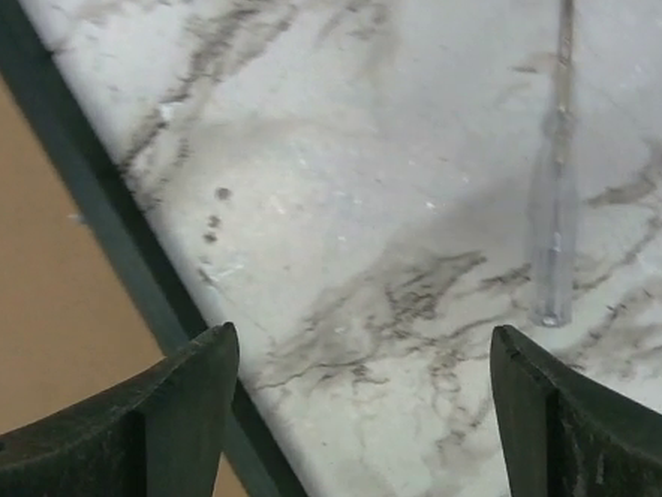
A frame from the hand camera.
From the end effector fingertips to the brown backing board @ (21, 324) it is 0.186m.
